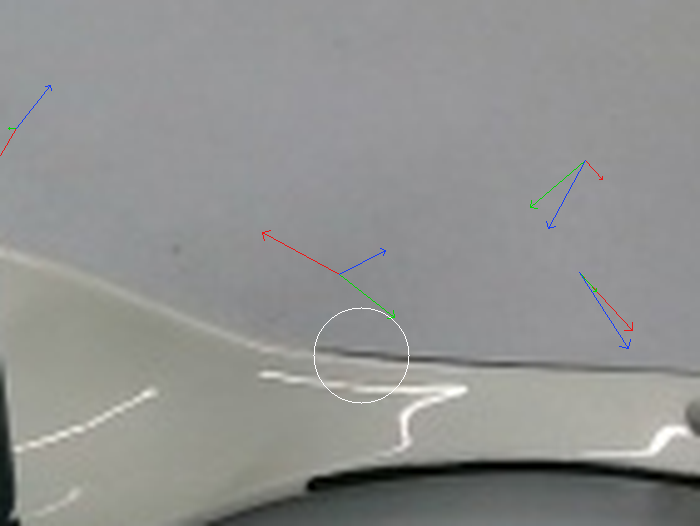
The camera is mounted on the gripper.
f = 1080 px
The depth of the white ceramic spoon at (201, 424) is 13.4 centimetres.
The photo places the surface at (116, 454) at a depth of 13.2 centimetres.
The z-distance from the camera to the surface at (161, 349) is 13.9 centimetres.
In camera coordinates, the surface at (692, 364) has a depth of 14.8 centimetres.
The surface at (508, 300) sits 15.2 centimetres from the camera.
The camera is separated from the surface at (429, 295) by 15.2 centimetres.
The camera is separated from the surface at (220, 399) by 13.6 centimetres.
